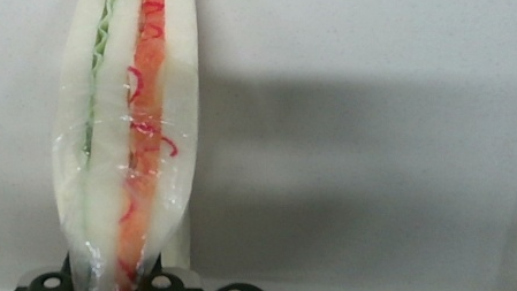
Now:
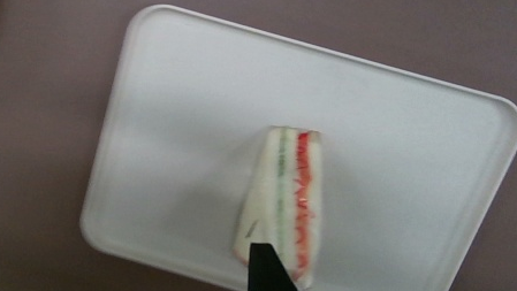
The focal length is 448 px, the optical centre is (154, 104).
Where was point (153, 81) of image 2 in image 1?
out of view
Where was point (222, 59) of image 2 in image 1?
out of view
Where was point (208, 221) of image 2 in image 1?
[36, 208]
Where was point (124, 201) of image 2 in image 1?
out of view
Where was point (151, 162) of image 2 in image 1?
out of view
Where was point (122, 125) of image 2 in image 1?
out of view
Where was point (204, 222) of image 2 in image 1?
[28, 212]
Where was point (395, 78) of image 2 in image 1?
out of view
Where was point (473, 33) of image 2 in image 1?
out of view
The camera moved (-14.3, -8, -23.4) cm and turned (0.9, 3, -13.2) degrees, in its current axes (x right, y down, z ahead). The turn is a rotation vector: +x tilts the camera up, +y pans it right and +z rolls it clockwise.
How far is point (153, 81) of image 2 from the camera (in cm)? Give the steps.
Match in image 1: out of view, so can't triangulate
Depth ≈ 44.0 cm
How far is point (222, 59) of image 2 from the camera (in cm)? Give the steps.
Match in image 1: out of view, so can't triangulate
Depth ≈ 42.8 cm
